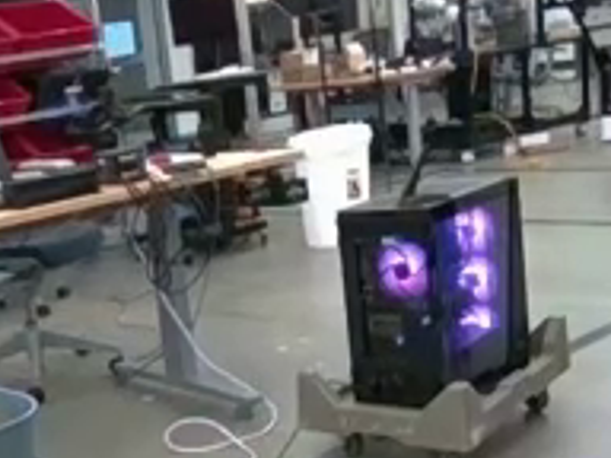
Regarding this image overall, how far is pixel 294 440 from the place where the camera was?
8.733ft

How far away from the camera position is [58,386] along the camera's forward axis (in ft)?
10.775

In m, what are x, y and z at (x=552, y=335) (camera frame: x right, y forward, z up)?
(0.593, 2.756, -0.275)

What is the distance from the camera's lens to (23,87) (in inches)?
153.79

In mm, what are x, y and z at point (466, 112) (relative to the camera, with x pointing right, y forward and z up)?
(713, 5242, 531)

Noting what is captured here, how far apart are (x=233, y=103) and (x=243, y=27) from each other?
1.723 feet

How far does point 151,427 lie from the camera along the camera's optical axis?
9.339ft

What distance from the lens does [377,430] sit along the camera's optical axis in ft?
8.181

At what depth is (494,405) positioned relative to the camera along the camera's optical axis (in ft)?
8.089

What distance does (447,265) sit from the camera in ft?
7.952

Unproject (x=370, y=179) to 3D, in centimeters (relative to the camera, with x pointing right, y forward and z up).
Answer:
(26.0, 483.9, 20.9)

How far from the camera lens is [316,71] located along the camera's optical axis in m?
5.133

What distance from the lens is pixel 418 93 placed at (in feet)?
17.350
